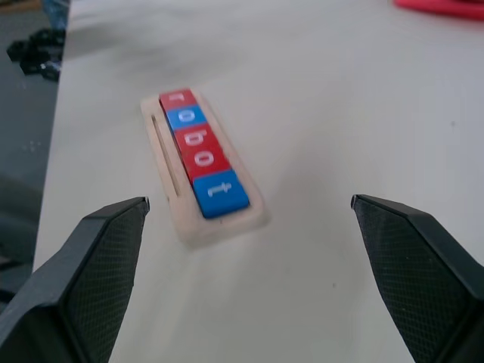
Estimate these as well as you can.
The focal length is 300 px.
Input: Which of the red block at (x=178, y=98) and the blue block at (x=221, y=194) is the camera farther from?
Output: The red block.
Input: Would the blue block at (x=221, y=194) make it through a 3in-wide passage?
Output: Yes.
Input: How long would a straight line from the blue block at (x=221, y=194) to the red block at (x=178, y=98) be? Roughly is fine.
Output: 14cm.
